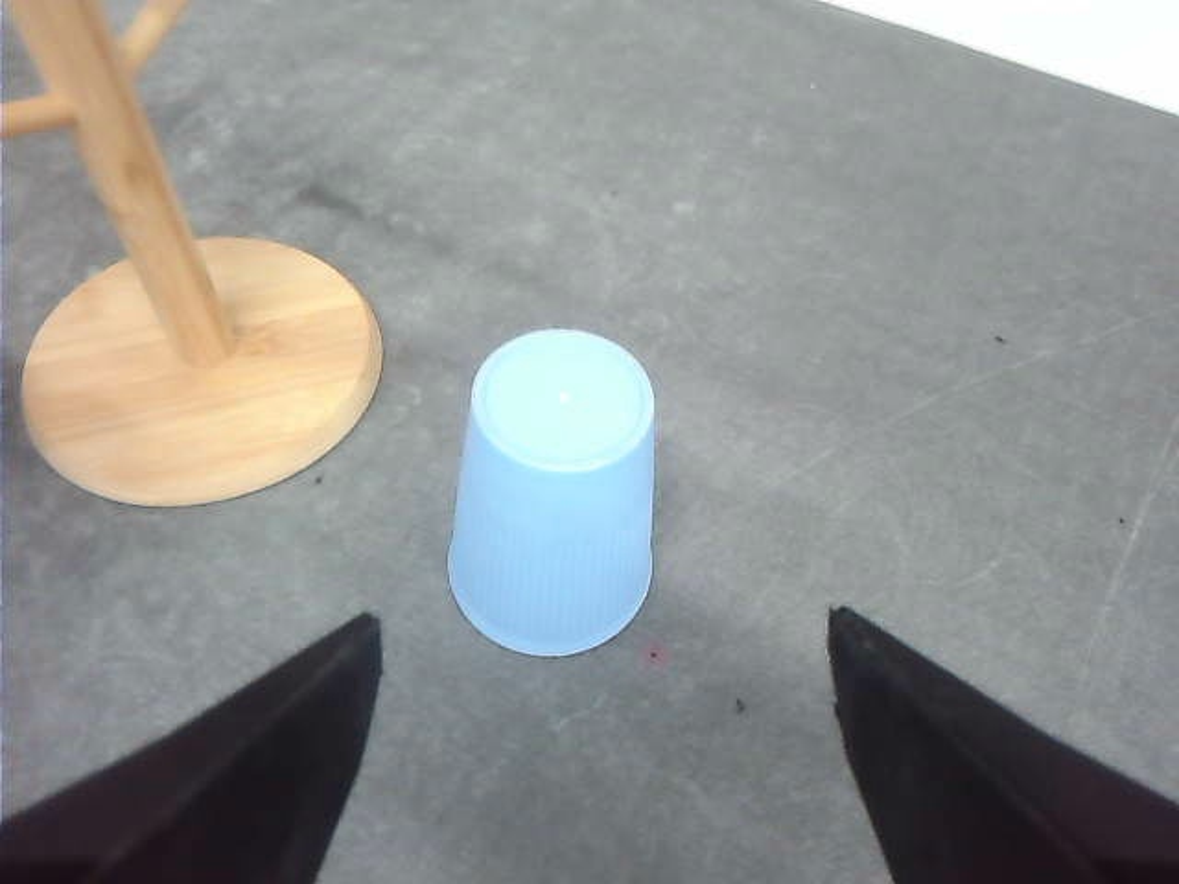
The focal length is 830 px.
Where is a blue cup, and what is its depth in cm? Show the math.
Location: (549, 544)
Edges: (457, 490), (650, 494)
Span in the image = √((650 - 457)² + (494 - 490)²) = 193 px
Actual span ≈ 6.5 cm
Depth = focal length · actual span / span in the image = 830 · 6.5 / 193 = 28.0 cm
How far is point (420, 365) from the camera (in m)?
0.397
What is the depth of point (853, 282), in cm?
45.7
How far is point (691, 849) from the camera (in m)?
0.285
